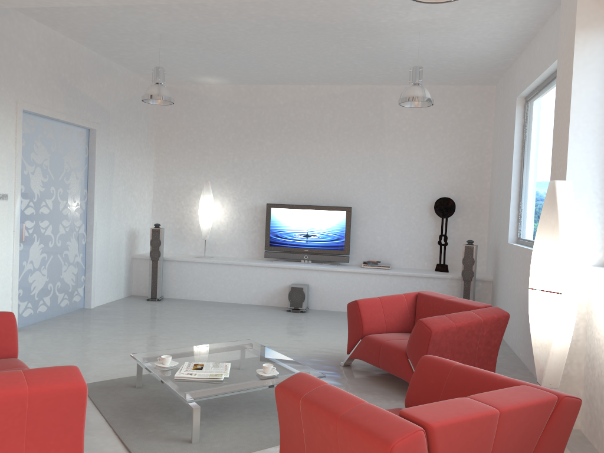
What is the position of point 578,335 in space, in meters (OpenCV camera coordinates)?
(2.01, 0.79, 3.80)

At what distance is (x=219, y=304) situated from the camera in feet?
26.1

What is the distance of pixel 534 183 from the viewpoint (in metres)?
5.91

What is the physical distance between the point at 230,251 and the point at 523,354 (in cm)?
486

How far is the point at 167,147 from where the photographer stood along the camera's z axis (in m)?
8.87

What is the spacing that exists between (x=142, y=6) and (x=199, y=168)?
368 cm

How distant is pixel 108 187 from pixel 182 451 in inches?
205

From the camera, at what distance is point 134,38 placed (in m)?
6.38

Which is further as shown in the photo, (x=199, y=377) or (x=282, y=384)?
(x=199, y=377)

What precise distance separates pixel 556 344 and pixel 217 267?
221 inches

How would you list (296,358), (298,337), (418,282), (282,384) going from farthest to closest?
(418,282), (298,337), (296,358), (282,384)

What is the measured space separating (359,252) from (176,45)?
408 centimetres

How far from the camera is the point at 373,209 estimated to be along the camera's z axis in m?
8.29

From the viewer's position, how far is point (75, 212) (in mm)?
6958

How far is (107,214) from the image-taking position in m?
7.56

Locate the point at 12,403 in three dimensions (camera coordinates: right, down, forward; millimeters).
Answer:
(-1302, 796, 2349)

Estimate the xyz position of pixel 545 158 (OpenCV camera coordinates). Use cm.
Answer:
(257, -72, 551)

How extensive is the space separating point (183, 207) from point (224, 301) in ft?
6.02

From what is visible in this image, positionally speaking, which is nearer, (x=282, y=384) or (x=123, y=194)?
(x=282, y=384)

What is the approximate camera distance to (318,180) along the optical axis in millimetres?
8433

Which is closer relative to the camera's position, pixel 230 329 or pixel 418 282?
pixel 230 329

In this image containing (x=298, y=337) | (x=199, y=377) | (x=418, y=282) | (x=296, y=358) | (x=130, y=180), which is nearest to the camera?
(x=199, y=377)

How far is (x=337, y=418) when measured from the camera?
2165 mm
